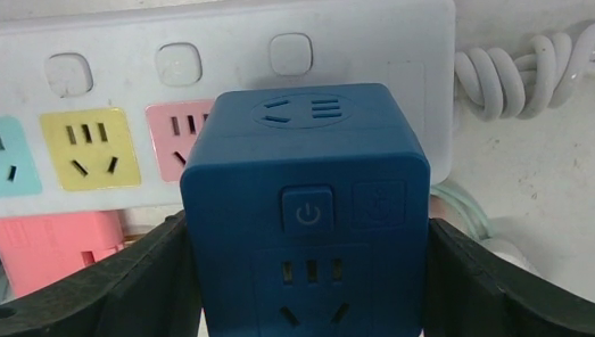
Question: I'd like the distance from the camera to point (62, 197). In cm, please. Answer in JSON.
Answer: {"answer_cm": 20.9}

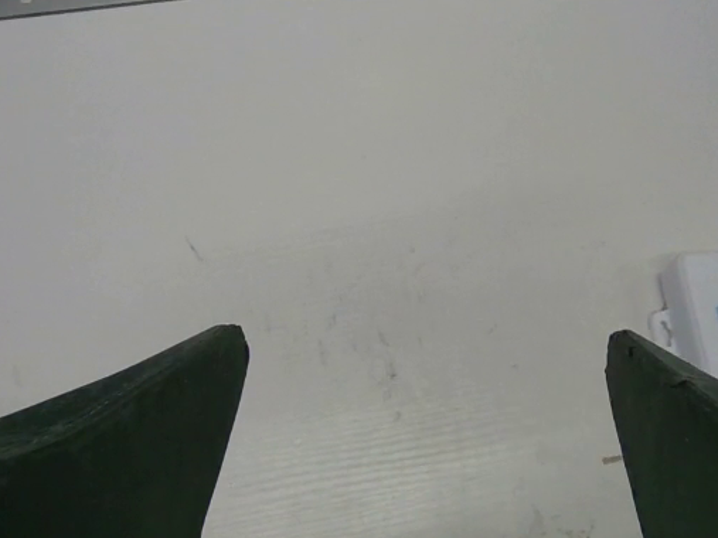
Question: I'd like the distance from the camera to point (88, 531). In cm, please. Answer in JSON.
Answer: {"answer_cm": 9.1}

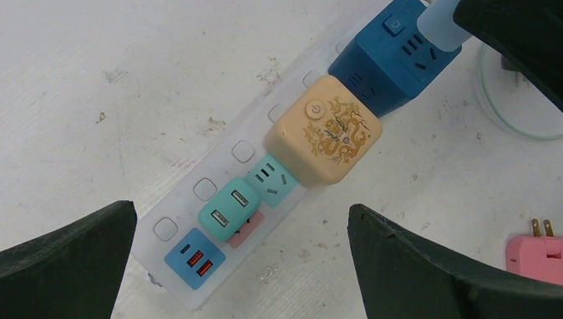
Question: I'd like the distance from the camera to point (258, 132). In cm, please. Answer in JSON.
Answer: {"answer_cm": 28.9}

